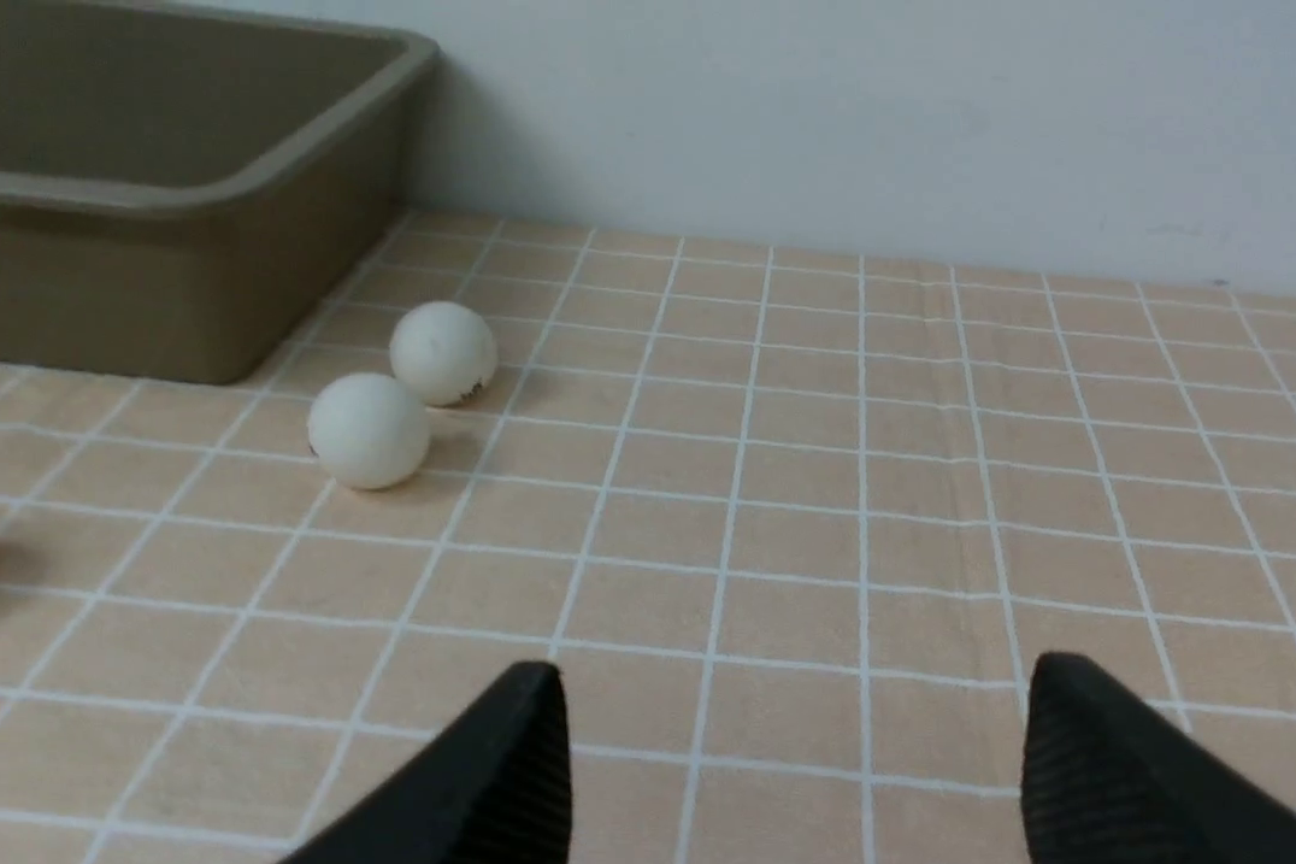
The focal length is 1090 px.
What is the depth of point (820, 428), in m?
0.44
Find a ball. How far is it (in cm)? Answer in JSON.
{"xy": [369, 423], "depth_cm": 36.9}
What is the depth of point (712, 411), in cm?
44.6
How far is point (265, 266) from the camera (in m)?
0.42
